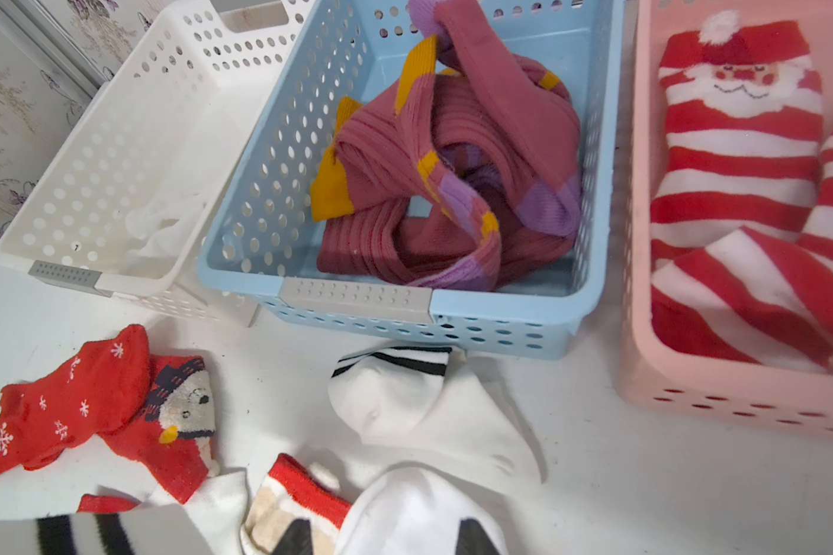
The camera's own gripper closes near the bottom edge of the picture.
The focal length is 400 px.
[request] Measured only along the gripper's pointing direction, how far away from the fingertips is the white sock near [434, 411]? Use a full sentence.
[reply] Measured along the approach axis, the fingertips are short of the white sock near [434, 411] by 106 mm.
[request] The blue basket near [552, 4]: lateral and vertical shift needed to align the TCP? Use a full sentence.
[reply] The gripper is lined up with the blue basket near [552, 4] once it moves 136 mm to the right and 152 mm up.
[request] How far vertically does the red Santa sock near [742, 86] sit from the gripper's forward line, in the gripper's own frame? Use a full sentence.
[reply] To bring the jaws onto the red Santa sock near [742, 86] vertically in the wrist view, the gripper should travel 96 mm up.
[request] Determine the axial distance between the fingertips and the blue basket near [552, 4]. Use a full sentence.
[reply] The remaining forward travel before the fingers are even with the blue basket near [552, 4] is 323 mm.
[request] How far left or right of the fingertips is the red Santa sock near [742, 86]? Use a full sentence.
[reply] Taken left-right from the claw, the red Santa sock near [742, 86] is located 216 mm to the right.
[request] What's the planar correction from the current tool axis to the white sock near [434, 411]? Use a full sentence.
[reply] To line the gripper up with the white sock near [434, 411] in its own frame, it should move 29 mm to the right and 50 mm down.
